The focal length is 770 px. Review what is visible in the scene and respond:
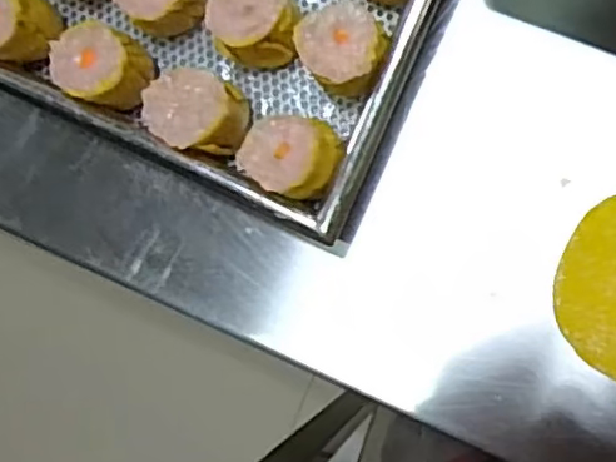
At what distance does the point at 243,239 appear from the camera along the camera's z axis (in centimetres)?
35.6

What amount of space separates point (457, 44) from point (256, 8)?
262 millimetres

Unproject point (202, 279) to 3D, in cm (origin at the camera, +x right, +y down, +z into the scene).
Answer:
(-4.7, 2.2, 36.1)

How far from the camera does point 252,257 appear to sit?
0.36 m

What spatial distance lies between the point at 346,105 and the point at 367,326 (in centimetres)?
30.2

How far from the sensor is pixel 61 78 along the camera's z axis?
34.3 cm

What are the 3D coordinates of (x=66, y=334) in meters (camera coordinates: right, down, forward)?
(-0.584, 0.252, 2.017)

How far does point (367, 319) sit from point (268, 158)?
31.7 cm

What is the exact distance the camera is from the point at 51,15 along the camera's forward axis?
1.193ft

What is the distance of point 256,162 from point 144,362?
1.97m

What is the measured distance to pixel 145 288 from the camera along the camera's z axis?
1.206 feet

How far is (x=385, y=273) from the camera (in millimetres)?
606

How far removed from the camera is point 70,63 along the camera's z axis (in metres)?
0.34

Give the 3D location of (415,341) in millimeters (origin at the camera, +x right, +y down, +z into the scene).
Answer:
(88, 89, 624)

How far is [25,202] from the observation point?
1.275 feet

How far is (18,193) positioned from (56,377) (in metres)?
1.73

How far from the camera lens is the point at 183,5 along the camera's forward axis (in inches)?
13.43

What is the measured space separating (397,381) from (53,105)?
36.9 cm
